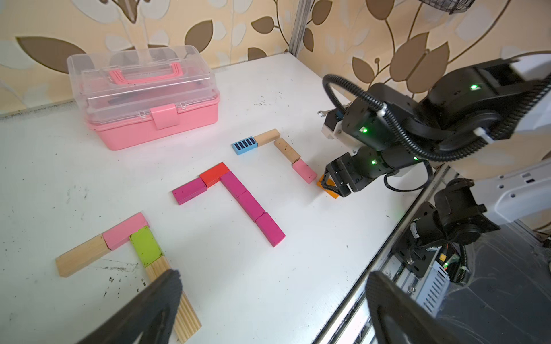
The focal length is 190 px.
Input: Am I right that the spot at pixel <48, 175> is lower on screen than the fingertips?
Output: no
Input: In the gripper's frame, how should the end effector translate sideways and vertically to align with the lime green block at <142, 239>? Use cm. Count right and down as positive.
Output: (-22.0, 15.1)
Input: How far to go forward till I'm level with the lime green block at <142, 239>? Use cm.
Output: 17.5
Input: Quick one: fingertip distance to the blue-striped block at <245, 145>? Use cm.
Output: 40.6
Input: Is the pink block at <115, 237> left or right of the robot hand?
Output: left
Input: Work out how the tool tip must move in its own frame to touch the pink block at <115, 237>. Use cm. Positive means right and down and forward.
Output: (-26.1, 14.4, 17.3)
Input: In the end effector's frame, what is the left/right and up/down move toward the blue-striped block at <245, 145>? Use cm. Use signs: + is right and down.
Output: (-7.2, 7.4)
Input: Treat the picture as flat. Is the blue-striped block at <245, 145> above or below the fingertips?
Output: above
